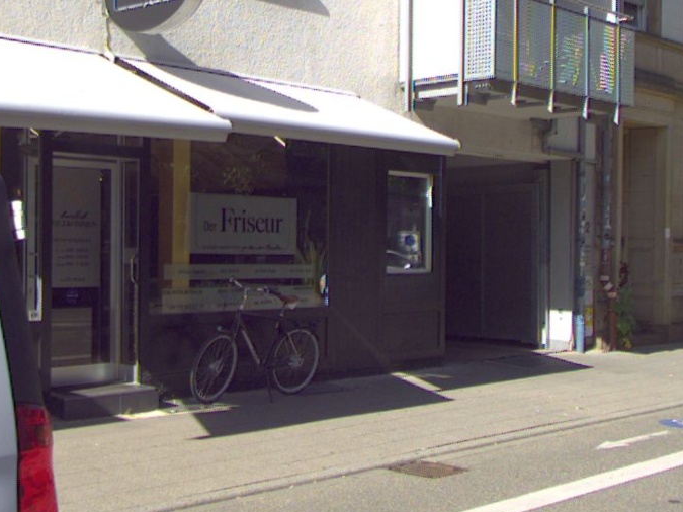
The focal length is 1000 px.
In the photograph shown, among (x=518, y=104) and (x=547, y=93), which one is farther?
(x=518, y=104)

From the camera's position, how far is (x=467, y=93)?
38.3ft

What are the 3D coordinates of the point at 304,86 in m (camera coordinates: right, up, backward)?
(-0.40, 1.70, -10.57)

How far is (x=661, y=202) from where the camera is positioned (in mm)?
17697

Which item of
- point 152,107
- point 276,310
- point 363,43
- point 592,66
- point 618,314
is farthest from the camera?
point 618,314

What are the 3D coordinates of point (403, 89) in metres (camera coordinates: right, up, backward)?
(0.72, 1.94, -12.39)

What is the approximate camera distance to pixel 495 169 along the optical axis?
54.5 ft

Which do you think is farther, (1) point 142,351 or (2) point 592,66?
(2) point 592,66

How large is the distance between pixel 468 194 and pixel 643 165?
3.26 m

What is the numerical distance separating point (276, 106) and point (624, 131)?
8906 mm

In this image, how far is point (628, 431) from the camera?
9.51 metres

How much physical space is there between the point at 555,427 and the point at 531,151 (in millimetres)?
6386

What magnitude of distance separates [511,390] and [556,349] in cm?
390

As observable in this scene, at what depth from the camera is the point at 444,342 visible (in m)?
15.7

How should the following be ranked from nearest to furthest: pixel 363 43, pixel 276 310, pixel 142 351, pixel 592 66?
pixel 142 351 → pixel 276 310 → pixel 363 43 → pixel 592 66

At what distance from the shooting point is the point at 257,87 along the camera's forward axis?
31.7ft

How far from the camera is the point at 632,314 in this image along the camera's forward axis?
16.0m

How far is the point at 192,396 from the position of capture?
9.78 meters

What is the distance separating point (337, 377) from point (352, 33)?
3.79 metres

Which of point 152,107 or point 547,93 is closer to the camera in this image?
point 152,107

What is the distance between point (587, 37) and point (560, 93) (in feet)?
2.62

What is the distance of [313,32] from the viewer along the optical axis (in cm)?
1117

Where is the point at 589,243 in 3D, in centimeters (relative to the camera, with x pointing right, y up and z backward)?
(358, 18, -1550)
